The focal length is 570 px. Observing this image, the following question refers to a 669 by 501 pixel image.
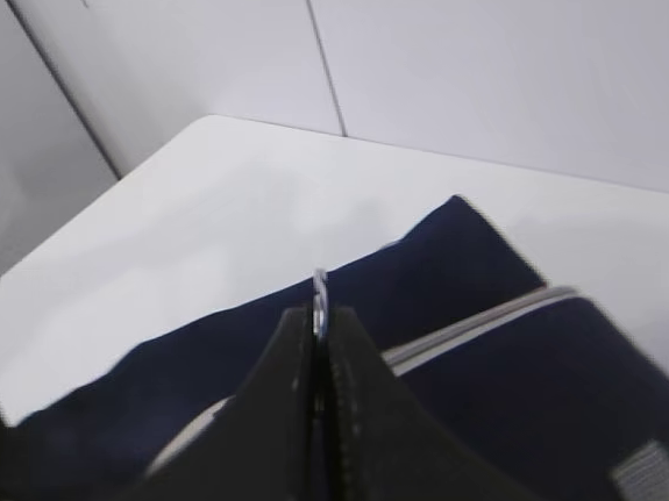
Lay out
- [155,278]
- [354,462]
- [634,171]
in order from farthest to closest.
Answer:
[155,278]
[634,171]
[354,462]

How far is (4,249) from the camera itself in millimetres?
1076

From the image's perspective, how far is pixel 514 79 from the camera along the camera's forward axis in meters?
0.49

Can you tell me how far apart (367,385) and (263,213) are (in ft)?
1.80

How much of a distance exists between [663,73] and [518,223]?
0.16 metres

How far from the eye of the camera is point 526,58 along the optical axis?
0.47 meters

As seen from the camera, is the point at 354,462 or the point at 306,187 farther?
the point at 306,187

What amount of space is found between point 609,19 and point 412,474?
1.408 ft

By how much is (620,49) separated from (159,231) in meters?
0.49

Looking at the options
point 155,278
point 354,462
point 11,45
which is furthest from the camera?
point 11,45

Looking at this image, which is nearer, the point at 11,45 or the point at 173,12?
the point at 173,12

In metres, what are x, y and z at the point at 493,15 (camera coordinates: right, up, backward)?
(0.127, 0.188, -0.453)

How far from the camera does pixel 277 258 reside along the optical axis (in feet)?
1.86

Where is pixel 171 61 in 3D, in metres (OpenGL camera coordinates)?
(-0.229, 0.267, -0.789)

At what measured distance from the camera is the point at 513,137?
0.54 meters

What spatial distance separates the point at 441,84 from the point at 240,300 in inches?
10.99

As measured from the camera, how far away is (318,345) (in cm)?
10.2

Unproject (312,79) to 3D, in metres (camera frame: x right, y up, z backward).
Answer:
(-0.025, 0.196, -0.646)

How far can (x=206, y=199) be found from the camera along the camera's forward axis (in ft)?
2.22

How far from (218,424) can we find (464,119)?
518 millimetres

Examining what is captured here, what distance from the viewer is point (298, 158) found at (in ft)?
2.23

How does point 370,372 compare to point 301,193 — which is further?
point 301,193

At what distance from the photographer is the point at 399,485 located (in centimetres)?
6.3
